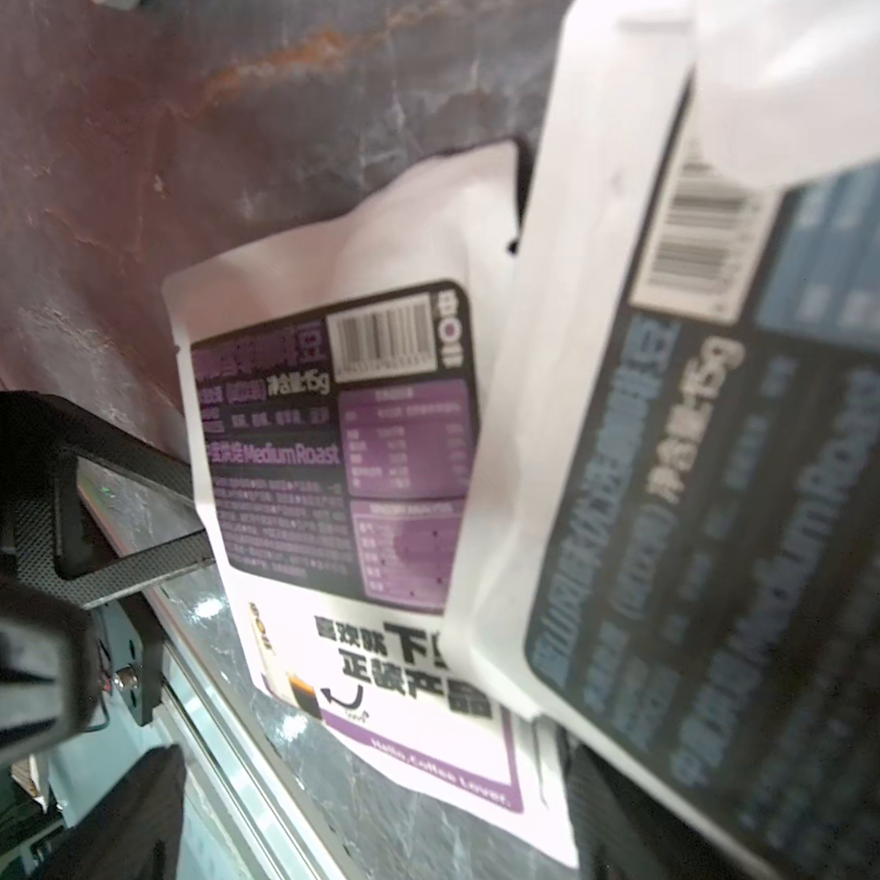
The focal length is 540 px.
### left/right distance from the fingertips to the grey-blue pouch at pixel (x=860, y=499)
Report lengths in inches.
right: 1.9

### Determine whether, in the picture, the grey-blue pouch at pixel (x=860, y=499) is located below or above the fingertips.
above

